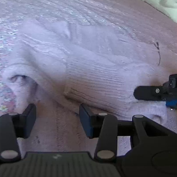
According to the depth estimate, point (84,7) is 0.458 m from the camera.
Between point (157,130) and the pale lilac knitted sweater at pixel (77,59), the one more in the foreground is point (157,130).
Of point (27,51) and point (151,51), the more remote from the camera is point (151,51).
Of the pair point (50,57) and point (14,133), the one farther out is point (50,57).
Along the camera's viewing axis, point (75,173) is 0.054 m out.
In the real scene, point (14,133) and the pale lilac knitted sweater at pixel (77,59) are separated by 0.175 m, point to point.
